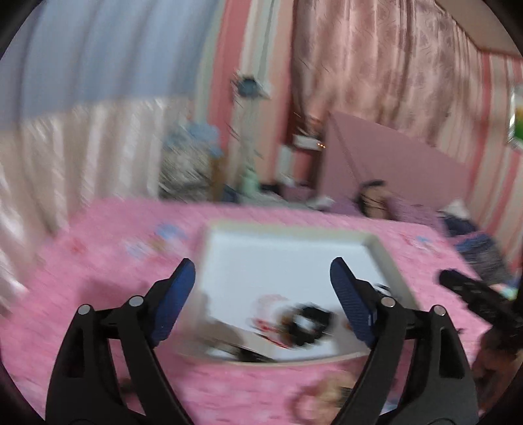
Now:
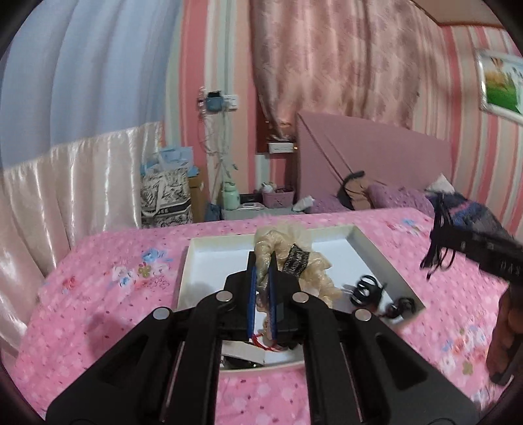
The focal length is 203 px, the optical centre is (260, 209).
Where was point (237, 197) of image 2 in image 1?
[255, 185]
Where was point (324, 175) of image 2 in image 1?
[345, 177]
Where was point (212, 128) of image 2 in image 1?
[241, 113]
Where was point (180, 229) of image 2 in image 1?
[200, 208]
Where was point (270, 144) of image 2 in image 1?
[297, 138]
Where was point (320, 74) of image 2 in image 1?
[356, 77]
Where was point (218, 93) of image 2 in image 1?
[252, 78]
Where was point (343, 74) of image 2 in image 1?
[378, 80]
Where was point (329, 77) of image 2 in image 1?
[365, 81]
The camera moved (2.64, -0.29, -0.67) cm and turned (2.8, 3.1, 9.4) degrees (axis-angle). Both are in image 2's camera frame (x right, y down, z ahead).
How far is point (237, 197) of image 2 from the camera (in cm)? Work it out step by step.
In image 1: (255, 185)
Lens distortion: small
Corrected for the turn = (255, 185) rotated by (-2.8, -3.1, -9.4) degrees = (241, 197)
Shift in x = 241 - 237 = 4 px, too small to triangulate
Depth by eye ≈ 117.5 cm
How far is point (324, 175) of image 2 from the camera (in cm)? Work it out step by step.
In image 1: (345, 177)
Lens distortion: too large to triangulate
Depth by eye ≈ 115.1 cm
